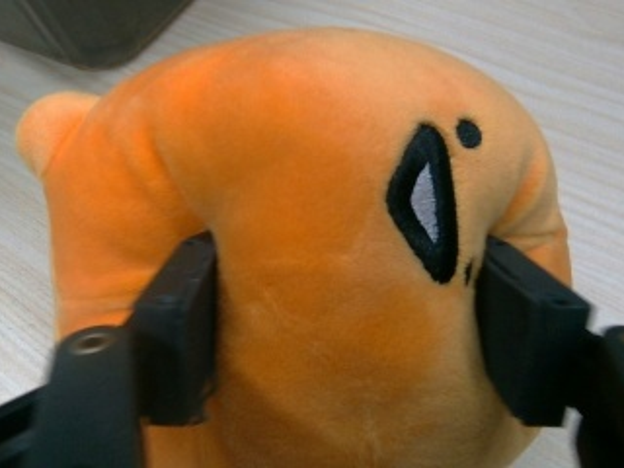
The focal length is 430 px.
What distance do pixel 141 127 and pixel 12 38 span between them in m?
0.210

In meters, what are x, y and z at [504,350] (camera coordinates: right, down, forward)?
(0.035, 0.021, 0.077)

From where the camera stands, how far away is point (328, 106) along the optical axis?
75mm

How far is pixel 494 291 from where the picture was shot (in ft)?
0.263

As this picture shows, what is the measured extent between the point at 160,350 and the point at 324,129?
46 mm

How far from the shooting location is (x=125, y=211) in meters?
0.092

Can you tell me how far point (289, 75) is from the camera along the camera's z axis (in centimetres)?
7.7

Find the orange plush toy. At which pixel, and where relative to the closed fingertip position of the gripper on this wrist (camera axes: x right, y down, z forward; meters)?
(311,223), offset (-0.007, -0.008, -0.035)

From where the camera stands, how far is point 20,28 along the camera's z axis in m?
0.216

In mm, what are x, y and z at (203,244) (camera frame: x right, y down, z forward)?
(-23, 2, 88)

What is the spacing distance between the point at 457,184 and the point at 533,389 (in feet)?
0.123

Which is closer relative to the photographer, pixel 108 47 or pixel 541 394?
pixel 541 394

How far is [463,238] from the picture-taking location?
3.22 inches

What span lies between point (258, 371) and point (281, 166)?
39mm

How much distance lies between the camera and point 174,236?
9.3 centimetres

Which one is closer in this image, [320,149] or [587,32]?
[320,149]

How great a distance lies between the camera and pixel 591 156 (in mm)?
192
